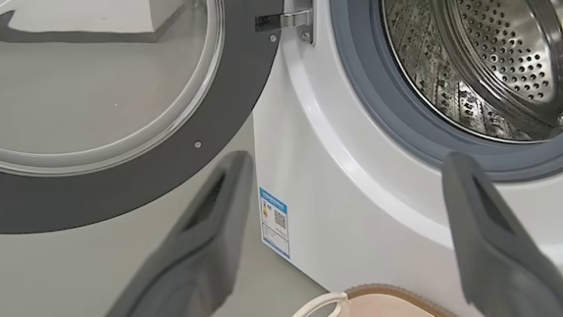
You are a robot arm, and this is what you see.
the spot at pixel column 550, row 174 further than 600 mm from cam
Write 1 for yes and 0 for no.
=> 0
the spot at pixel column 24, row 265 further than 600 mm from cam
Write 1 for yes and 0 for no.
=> 1
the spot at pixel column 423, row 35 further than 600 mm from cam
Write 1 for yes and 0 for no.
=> 1
